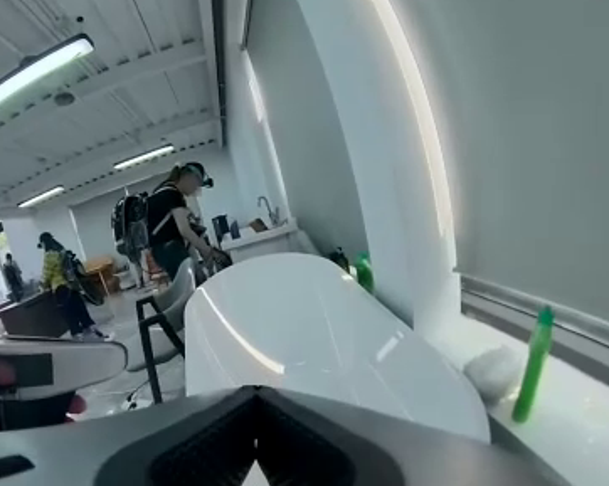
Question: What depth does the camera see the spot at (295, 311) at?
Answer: 3.8 feet

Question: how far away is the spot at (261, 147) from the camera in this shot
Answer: 7.1 feet

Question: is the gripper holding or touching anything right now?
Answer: no, the gripper doesn't appear to be holding anything.

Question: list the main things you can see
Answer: white table, chair, people with backpacks, green bottles, faucet, ceiling lights

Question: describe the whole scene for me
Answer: it's a bright indoor room with a glossy white rounded table in the middle and grey blinds along the right side. a person in a black top with headgear and a backpack is leaning over near a counter with a faucet, and other people are further back on the left. a green bottle stands on the ledge at the right, next to a pale crumpled-looking thing.

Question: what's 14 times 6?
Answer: 84

